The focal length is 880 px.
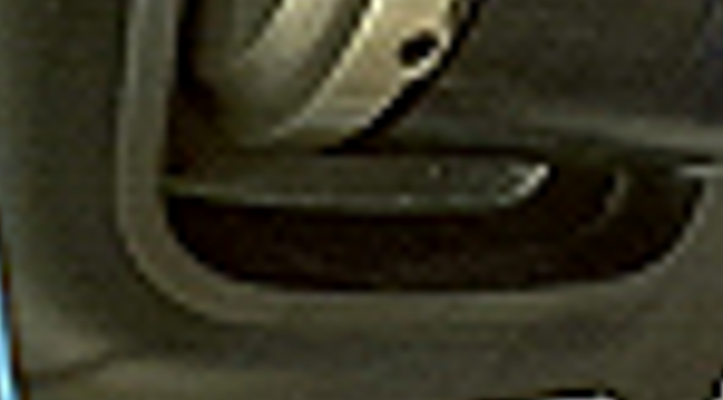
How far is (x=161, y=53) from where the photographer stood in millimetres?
188

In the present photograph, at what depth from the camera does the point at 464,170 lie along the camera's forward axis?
324 mm

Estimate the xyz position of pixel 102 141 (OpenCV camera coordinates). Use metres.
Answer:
(-0.057, -0.012, 0.198)

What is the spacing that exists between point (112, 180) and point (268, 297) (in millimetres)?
47

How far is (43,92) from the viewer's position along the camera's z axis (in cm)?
19.9

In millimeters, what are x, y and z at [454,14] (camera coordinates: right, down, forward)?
(17, -33, 161)

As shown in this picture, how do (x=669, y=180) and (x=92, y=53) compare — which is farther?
(x=669, y=180)

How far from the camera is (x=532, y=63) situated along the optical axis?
17.8cm

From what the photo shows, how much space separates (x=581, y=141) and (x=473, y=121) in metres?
0.036

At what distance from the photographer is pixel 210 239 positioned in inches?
9.24

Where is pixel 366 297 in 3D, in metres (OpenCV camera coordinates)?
(0.001, 0.026, 0.234)

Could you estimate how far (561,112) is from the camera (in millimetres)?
195

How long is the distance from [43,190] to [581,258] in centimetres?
17.9

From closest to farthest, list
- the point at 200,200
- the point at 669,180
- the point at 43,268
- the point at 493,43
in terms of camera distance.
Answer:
the point at 493,43 → the point at 43,268 → the point at 200,200 → the point at 669,180

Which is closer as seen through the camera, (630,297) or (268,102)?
(268,102)

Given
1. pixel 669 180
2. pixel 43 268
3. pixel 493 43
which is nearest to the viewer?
pixel 493 43

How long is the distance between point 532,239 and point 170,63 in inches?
6.41

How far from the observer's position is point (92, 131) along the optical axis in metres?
0.198

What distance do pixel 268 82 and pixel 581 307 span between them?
5.84 inches

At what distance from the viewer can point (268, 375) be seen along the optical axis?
246mm

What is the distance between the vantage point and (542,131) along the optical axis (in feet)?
0.663

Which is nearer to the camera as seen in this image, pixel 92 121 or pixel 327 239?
pixel 92 121

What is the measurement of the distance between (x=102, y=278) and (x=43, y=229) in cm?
1.8
